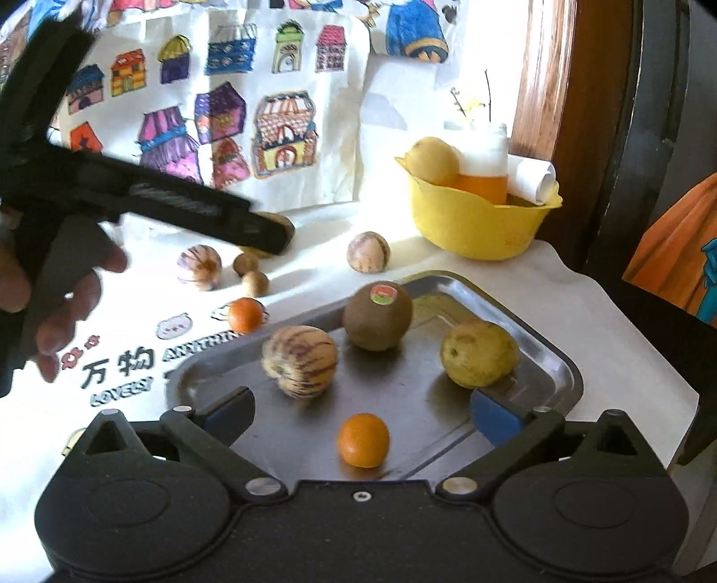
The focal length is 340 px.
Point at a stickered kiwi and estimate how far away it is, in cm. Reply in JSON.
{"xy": [377, 321], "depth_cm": 25.4}
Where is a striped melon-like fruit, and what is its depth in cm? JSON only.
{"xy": [299, 361], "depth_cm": 21.4}
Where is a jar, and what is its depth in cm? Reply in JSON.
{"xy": [486, 162], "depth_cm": 33.0}
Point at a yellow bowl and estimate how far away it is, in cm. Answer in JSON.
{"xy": [475, 224], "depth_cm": 33.7}
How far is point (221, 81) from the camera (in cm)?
27.5
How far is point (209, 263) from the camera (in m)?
0.310
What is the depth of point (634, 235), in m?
0.496
